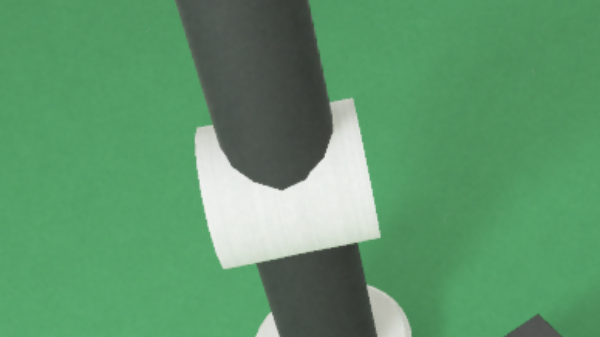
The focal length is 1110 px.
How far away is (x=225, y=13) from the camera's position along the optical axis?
20.19 inches

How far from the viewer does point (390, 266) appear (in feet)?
2.669

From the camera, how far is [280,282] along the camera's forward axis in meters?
0.647

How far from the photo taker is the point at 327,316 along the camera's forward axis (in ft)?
2.184

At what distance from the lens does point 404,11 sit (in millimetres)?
1019

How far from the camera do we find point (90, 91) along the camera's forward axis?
1011mm

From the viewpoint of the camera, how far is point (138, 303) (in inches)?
32.75
